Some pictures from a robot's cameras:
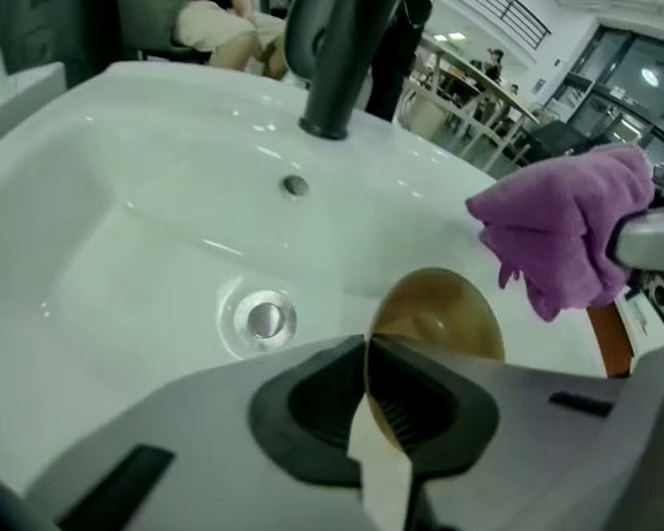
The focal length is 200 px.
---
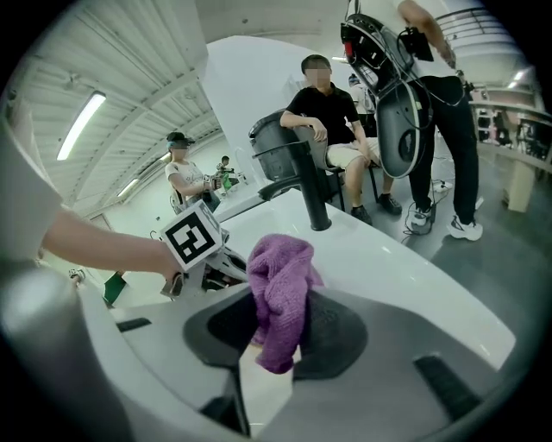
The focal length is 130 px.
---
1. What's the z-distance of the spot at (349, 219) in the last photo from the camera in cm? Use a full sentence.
The camera sees the spot at (349, 219) in the last photo at a depth of 24.8 centimeters.
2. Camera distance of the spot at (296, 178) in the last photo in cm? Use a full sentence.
The spot at (296, 178) in the last photo has a depth from the camera of 23.9 centimeters.
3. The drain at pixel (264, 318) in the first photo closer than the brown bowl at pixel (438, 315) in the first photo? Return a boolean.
false
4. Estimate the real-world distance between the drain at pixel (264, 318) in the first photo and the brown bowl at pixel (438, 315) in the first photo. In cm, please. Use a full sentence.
In the real scene, the drain at pixel (264, 318) in the first photo and the brown bowl at pixel (438, 315) in the first photo are separated by 14.9 centimeters, point to point.
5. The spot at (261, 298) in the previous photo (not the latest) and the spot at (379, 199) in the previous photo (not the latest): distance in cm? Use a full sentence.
Going straight from the spot at (261, 298) in the previous photo (not the latest) to the spot at (379, 199) in the previous photo (not the latest) covers 13.8 centimeters.
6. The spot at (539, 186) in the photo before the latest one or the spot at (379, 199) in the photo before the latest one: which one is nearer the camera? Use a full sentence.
Comparing the spot at (539, 186) in the photo before the latest one with the spot at (379, 199) in the photo before the latest one, the nearer to the camera is the spot at (539, 186) in the photo before the latest one.
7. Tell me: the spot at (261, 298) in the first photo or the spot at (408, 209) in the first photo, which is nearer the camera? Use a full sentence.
Comparing the spot at (261, 298) in the first photo and the spot at (408, 209) in the first photo, the smaller distance from the camera belongs to the spot at (408, 209) in the first photo.
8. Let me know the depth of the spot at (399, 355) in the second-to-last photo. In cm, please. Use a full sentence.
The picture puts the spot at (399, 355) in the second-to-last photo at a depth of 8.5 centimeters.
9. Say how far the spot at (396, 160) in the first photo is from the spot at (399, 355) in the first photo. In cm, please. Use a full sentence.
The straight-line distance between the spot at (396, 160) in the first photo and the spot at (399, 355) in the first photo is 16.1 centimeters.
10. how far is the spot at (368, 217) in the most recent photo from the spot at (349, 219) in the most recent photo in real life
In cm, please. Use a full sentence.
Between the spot at (349, 219) in the most recent photo and the spot at (368, 217) in the most recent photo, the distance is 72.8 centimeters.
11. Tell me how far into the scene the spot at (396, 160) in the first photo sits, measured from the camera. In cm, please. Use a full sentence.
The spot at (396, 160) in the first photo sits 16.4 centimeters from the camera.
